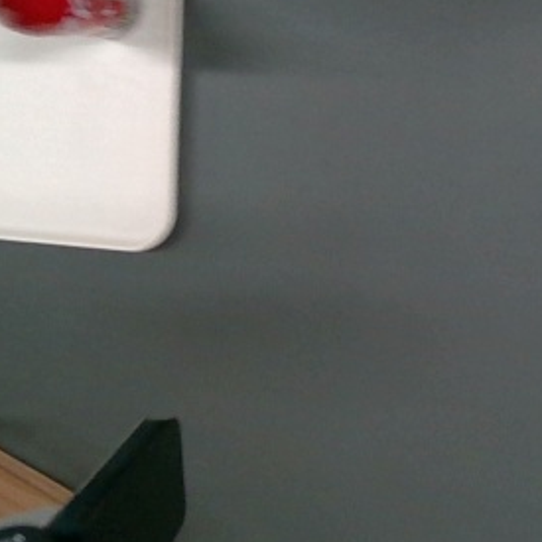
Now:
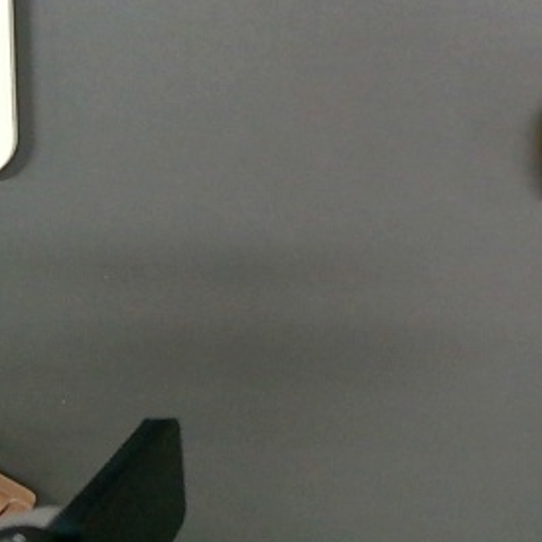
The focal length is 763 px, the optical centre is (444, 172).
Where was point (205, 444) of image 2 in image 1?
[337, 507]
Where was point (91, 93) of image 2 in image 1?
[247, 173]
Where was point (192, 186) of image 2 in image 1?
[339, 263]
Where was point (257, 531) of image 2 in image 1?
out of view
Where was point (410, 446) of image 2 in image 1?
[534, 515]
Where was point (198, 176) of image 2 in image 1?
[345, 254]
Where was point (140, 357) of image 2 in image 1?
[280, 424]
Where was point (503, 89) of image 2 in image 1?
out of view
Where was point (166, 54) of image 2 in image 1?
[322, 138]
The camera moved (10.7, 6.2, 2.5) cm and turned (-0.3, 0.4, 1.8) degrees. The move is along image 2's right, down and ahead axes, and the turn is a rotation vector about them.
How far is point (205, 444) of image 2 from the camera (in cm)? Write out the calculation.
Match in image 1: (337, 507)
Lens distortion: small
With the camera's turn undone = (337, 507) rotated by (0.3, -0.4, -1.8) degrees = (342, 506)
Disparity in x = 342 - 205 = 137 px
Pixels from centre = 342 - 444 = -102 px
Depth = (focal length * move right - pixels from centre * move ahead) / disparity = (763 * 10.7 - (-102) * 2.5) / 137 = (8164.1 - (-255)) / 137 = 8419.1 / 137 = 61.5 cm
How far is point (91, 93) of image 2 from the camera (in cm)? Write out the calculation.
Match in image 1: (247, 173)
Lens distortion: small
With the camera's turn undone = (247, 173) rotated by (0.3, -0.4, -1.8) degrees = (241, 175)
Disparity in x = 241 - 91 = 150 px
Pixels from centre = 241 - 444 = -203 px
Depth = (focal length * move right - pixels from centre * move ahead) / disparity = (763 * 10.7 - (-203) * 2.5) / 150 = (8164.1 - (-507.5)) / 150 = 8671.6 / 150 = 57.8 cm
